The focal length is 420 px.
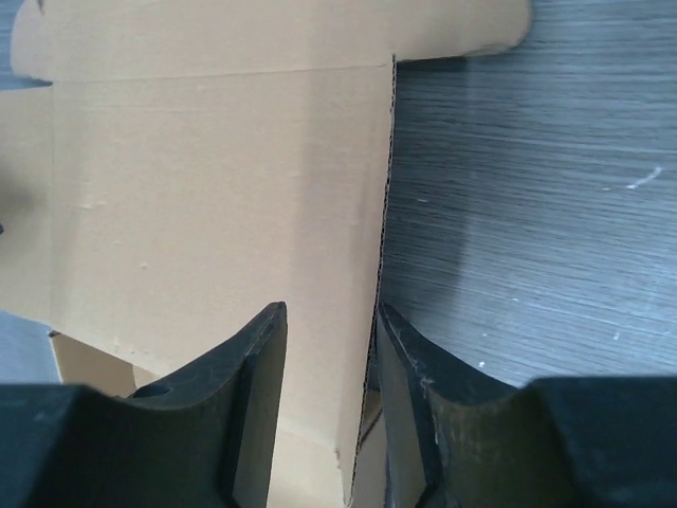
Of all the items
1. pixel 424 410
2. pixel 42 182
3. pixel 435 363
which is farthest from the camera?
pixel 42 182

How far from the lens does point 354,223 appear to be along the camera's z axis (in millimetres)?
189

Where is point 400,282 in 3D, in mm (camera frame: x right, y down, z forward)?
(36, 12, 224)

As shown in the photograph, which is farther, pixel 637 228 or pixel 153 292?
pixel 153 292

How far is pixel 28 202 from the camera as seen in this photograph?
0.318 metres

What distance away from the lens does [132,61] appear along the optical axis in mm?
256

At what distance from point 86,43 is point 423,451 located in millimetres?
326

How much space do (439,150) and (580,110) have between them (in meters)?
0.057

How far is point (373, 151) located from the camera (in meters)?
0.184

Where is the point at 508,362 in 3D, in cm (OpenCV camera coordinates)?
(8.8, 5.2, 20.8)

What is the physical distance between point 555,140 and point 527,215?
3.3cm

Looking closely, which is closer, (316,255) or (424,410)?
(424,410)

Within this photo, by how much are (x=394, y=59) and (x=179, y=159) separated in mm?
134

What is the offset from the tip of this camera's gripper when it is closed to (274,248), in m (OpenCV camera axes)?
(-0.027, -0.023, 0.061)

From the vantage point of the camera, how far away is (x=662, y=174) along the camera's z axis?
0.154m

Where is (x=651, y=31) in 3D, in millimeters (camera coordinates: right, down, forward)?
(111, -79, 143)

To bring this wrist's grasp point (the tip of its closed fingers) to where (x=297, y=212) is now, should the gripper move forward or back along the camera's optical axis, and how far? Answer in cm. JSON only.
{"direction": "forward", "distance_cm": 5.4}

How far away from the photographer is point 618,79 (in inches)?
5.96

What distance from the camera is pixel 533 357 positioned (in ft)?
0.659

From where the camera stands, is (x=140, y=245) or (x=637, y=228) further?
(x=140, y=245)

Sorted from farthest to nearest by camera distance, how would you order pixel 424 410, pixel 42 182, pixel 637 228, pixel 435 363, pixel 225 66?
pixel 42 182
pixel 225 66
pixel 637 228
pixel 435 363
pixel 424 410

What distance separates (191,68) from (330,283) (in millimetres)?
148

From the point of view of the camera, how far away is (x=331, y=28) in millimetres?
193

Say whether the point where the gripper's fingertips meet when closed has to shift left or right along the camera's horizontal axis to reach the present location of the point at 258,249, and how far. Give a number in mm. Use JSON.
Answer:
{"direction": "left", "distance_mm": 36}

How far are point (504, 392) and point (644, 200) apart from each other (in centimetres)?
13.4

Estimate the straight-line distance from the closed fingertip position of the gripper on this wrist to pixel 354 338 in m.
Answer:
0.047

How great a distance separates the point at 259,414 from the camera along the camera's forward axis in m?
0.094
